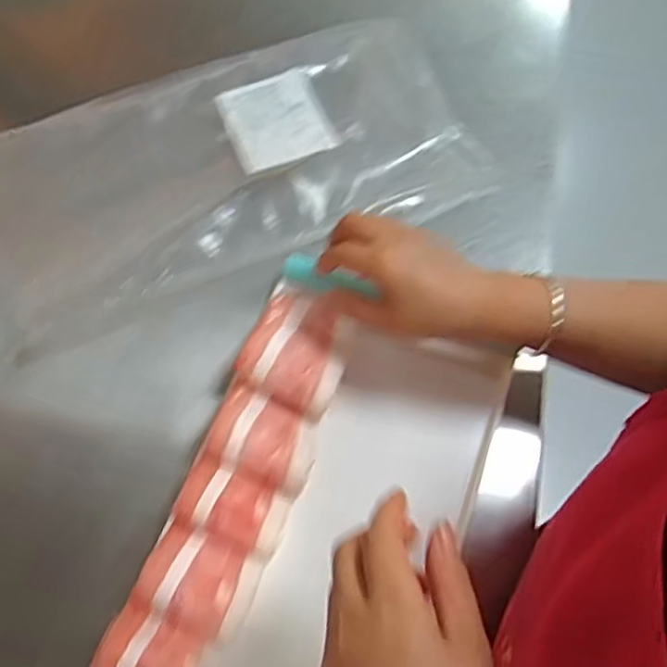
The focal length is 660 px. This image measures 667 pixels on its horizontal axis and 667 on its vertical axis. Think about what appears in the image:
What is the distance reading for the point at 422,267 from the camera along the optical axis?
16.69 inches

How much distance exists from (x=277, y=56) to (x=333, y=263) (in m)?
0.27

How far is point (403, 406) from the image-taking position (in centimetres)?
49.3

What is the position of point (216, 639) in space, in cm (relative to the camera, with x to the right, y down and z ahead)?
(-7.6, 19.8, 42.6)

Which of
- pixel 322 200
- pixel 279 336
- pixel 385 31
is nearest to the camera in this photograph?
pixel 279 336

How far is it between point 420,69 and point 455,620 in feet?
1.59

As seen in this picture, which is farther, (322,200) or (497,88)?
(497,88)

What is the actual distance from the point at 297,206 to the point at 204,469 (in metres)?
0.23

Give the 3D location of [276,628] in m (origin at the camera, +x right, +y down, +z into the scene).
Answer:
(-0.037, 0.193, 0.433)

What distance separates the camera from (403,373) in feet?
1.65

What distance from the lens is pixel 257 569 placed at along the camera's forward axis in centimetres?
44.3

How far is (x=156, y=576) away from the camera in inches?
16.99

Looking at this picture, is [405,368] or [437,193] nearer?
[405,368]

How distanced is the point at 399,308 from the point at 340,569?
7.37 inches

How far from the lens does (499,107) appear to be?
2.029 ft

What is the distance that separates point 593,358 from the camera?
42.2 cm

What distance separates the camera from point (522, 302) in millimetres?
420

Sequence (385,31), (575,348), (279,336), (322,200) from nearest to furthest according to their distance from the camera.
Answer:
1. (575,348)
2. (279,336)
3. (322,200)
4. (385,31)

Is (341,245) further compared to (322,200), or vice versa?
(322,200)

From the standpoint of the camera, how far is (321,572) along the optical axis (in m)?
0.45

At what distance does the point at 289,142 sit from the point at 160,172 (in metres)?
0.11

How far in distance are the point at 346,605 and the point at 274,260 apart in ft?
1.05

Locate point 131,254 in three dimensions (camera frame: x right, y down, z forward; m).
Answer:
(-0.162, -0.063, 0.527)
